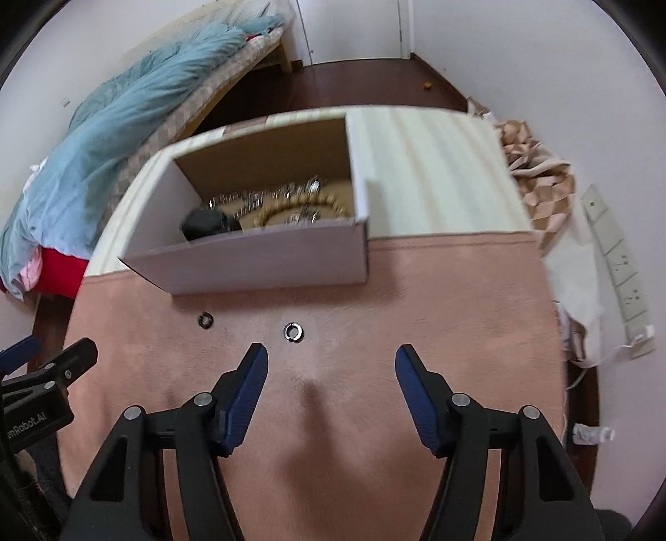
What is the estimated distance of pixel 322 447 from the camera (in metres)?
0.14

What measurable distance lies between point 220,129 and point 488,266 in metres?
0.42

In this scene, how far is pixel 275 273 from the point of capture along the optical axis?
0.554ft

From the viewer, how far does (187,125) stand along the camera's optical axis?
526 mm

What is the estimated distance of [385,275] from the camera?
0.605 ft

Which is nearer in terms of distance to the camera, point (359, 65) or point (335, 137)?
point (335, 137)

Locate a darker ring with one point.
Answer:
(205, 319)

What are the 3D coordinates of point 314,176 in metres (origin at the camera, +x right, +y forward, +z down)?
(-0.016, 0.230, -0.101)

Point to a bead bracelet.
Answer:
[304, 206]

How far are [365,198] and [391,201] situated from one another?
0.10m

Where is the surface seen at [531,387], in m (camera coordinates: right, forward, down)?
(0.143, 0.130, 0.075)

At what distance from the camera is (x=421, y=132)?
0.26 meters

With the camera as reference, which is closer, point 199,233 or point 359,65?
point 199,233

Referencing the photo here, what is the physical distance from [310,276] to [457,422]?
0.13m

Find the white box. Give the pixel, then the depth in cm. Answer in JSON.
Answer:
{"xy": [267, 262], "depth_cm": 15.6}

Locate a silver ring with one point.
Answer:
(294, 331)

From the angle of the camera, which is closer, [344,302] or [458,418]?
[458,418]

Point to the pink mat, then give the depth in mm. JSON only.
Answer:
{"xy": [375, 300], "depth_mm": 177}

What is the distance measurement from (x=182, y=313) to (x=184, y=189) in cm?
12.5

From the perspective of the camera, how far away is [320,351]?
167mm

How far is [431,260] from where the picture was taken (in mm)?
185

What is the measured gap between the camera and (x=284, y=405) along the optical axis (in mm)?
154
